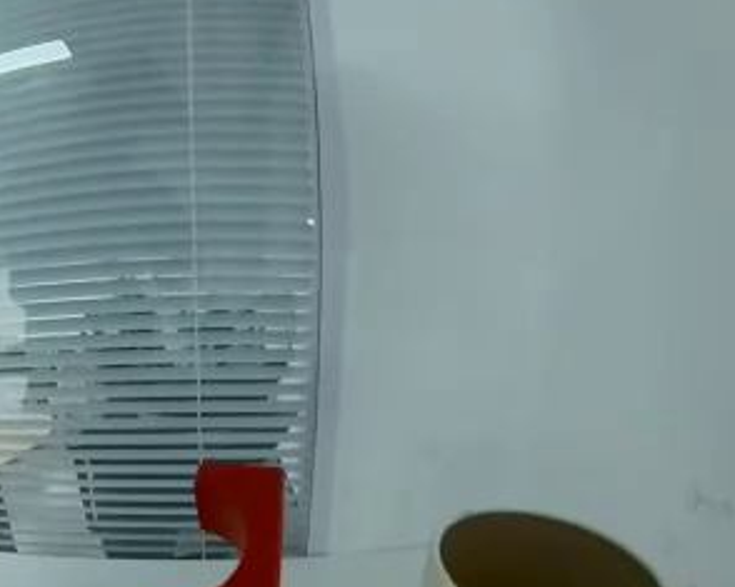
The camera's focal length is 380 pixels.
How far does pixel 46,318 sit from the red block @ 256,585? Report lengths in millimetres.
About 495 millimetres
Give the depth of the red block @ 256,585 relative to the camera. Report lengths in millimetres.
About 81 millimetres
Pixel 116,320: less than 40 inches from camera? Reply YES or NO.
YES
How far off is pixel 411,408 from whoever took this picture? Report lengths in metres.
About 0.517 metres
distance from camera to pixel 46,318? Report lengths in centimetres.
About 38.2 centimetres
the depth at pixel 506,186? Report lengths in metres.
About 0.586 metres
